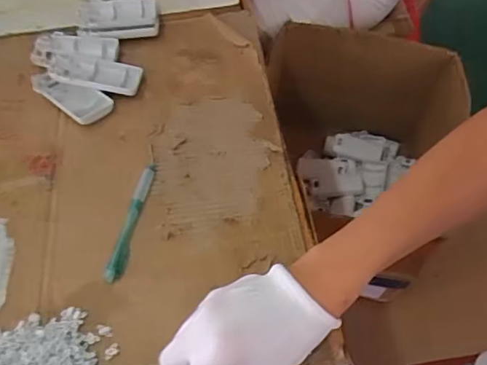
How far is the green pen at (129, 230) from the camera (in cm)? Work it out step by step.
Edge pixels: (154, 163), (109, 283)
Physical size across the view ≈ 12.1 cm
Apparent size = √((154 − 109)² + (283 − 163)²) = 128 px
Focal length ≈ 510 px
Depth = focal length × physical size ÷ apparent size = 510 × 12.1 ÷ 128 = 48.2 cm
